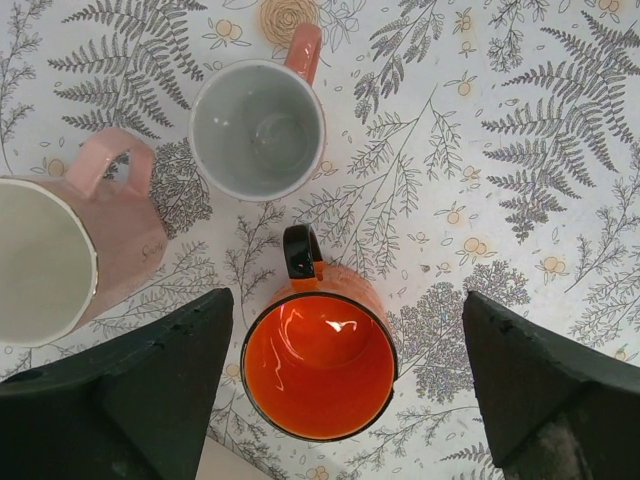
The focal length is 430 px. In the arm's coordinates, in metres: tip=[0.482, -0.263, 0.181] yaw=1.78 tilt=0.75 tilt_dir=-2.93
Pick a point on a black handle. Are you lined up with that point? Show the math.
Black handle: pixel (303, 255)
Spot straight below the gripper: (349, 241)
Gap right in the image: about -0.024 m
Gap up in the image: about 0.001 m
Image right, in the arm's axes = (cos(yaw), sin(yaw)) = (cos(1.78), sin(1.78)) = (-0.208, 0.978)
Image up, in the arm's axes = (-sin(yaw), cos(yaw)) = (-0.978, -0.208)
Move = gap right * image right + gap up * image up = -0.024 * (-0.208, 0.978) + 0.001 * (-0.978, -0.208) = (0.004, -0.024) m
Goal = tip + move = (0.482, -0.263) + (0.004, -0.024) = (0.486, -0.287) m
Distance to move = sqrt(0.004^2 + (-0.024)^2) = 0.024 m
Lined up (within 0.02 m)? 0.024 >= 0.02, so no
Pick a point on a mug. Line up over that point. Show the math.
Mug: pixel (47, 245)
Spot straight below the gripper: (349, 241)
Gap right in the image: about -0.160 m
Gap up in the image: about 0.008 m
Image right, in the arm's axes = (cos(yaw), sin(yaw)) = (cos(1.78), sin(1.78)) = (-0.208, 0.978)
Image up, in the arm's axes = (-sin(yaw), cos(yaw)) = (-0.978, -0.208)
Move = gap right * image right + gap up * image up = -0.160 * (-0.208, 0.978) + 0.008 * (-0.978, -0.208) = (0.025, -0.158) m
Goal = tip + move = (0.482, -0.263) + (0.025, -0.158) = (0.507, -0.421) m
Distance to move = sqrt(0.025^2 + (-0.158)^2) = 0.160 m
Lined up before moving (within 0.02 m)? 0.160 >= 0.02, so no
